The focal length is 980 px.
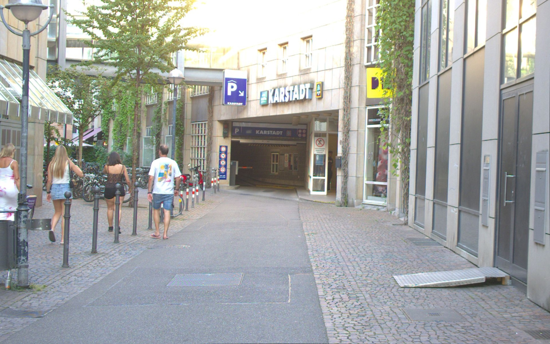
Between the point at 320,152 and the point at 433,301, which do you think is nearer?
the point at 433,301

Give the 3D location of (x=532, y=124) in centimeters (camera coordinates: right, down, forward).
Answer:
(301, -50, 1138)

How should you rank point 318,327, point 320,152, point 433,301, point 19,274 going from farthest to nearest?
point 320,152 → point 19,274 → point 433,301 → point 318,327

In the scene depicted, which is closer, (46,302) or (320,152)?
(46,302)

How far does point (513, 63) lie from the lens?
12.5 meters

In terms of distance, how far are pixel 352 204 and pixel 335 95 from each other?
415cm

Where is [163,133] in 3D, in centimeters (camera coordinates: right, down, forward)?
(-635, -204, 5681)

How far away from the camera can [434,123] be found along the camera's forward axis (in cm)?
2059

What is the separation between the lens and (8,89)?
21.1 metres

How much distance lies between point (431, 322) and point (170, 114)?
4823 cm

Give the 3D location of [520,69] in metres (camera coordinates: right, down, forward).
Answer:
(3.08, -1.23, 12.26)

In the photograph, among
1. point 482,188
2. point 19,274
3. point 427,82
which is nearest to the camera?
point 19,274

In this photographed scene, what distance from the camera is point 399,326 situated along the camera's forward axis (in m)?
9.01

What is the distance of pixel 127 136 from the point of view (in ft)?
218

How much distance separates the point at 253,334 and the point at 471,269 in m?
5.81

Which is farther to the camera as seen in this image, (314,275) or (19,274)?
(314,275)

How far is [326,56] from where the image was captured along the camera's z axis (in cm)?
3531

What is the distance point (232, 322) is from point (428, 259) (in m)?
6.35

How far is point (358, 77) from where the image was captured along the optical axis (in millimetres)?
32451

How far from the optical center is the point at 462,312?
983 centimetres

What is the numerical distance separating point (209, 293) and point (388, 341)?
11.0 feet

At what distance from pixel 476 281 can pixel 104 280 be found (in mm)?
4757

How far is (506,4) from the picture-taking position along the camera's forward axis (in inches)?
506
